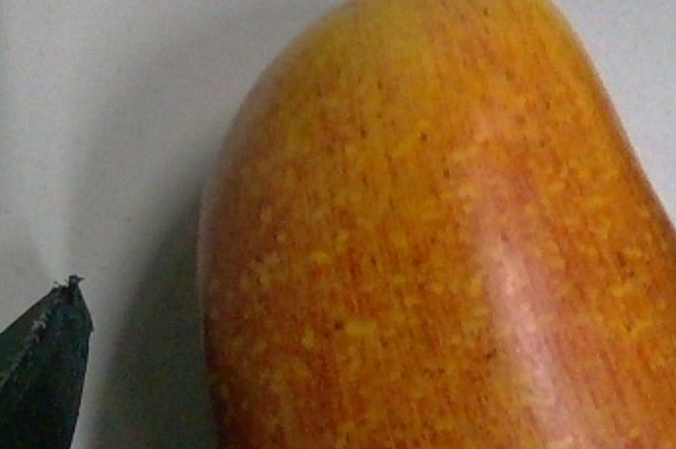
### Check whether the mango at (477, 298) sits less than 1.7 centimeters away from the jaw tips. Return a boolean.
False

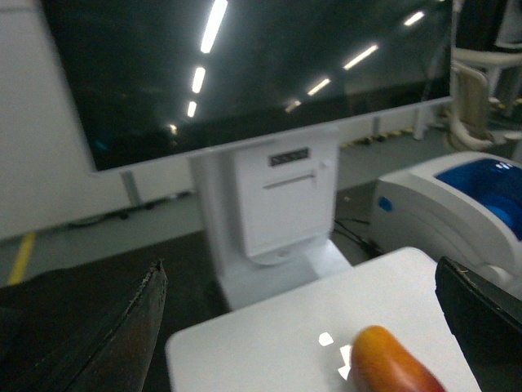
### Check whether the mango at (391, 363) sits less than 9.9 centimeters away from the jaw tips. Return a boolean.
False

